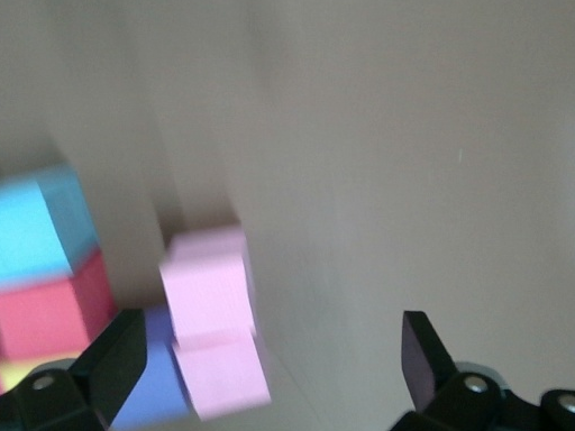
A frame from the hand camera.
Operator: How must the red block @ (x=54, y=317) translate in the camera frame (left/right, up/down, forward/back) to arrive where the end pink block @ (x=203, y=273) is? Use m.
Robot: Right 0.108 meters, up 0.031 meters, forward 0.005 meters
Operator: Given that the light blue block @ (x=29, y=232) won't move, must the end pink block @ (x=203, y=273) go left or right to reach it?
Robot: Left
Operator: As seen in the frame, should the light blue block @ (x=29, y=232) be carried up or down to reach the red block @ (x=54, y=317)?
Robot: Down
